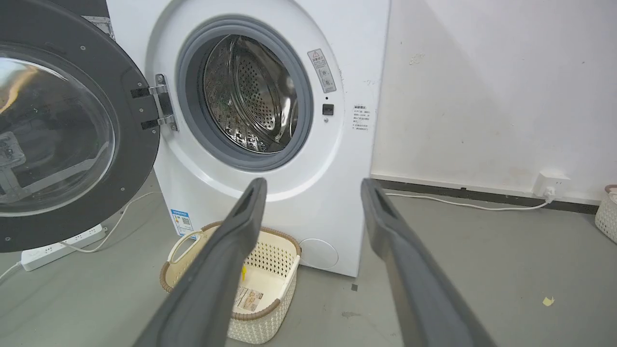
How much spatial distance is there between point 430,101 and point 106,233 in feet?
4.342

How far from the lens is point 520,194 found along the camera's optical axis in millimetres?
927

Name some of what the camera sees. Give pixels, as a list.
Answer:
- white power strip (57, 247)

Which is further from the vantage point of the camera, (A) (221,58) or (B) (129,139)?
(A) (221,58)

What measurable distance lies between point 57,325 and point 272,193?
2.129ft

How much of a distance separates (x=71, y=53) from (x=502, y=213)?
4.488 feet

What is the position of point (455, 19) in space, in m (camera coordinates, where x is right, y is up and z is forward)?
(0.481, 0.492, 0.752)

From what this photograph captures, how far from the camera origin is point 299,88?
47.3 centimetres

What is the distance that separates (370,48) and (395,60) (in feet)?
1.813

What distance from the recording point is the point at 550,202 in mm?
909

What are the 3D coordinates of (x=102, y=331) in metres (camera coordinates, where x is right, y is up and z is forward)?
(-0.504, -0.397, 0.551)

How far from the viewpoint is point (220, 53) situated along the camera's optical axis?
601mm

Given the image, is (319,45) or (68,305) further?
(68,305)

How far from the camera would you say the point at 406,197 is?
1.042 m

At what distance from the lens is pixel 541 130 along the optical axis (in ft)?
2.687

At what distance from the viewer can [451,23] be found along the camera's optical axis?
760mm

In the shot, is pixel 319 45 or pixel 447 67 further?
pixel 447 67

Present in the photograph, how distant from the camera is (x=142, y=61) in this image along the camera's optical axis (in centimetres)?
53.8
